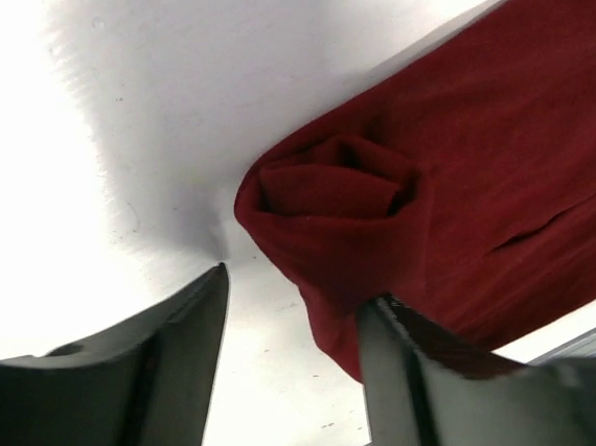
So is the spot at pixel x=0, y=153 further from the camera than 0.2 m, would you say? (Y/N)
N

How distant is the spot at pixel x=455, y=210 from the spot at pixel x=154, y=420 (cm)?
roughly 13.5 cm

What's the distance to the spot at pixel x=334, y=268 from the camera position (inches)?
roughly 5.4 in

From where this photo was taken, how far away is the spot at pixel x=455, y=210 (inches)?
roughly 6.6 in

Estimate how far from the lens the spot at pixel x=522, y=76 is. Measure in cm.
roughly 13.3 cm

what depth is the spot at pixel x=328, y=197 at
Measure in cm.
roughly 13.0 cm

